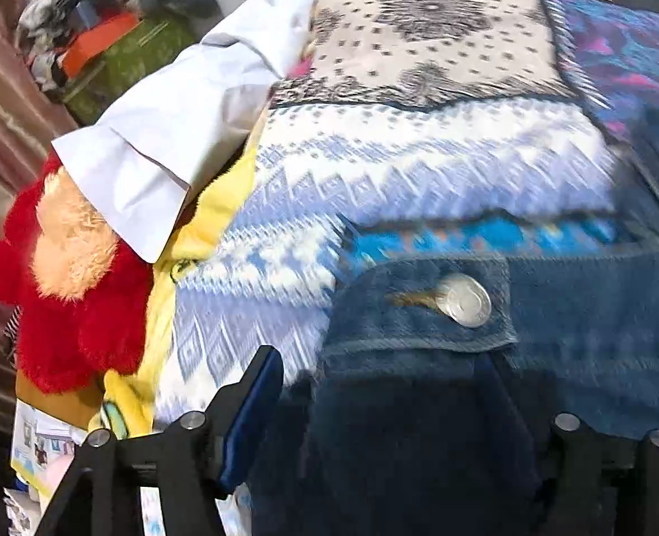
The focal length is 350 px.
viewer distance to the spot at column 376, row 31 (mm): 251
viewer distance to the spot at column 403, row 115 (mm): 214
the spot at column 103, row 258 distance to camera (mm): 248
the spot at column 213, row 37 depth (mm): 393
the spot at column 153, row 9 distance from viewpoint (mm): 864
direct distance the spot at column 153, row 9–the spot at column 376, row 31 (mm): 1174
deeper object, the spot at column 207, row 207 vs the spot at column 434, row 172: spot at column 207, row 207
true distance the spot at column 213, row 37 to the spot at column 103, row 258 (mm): 347
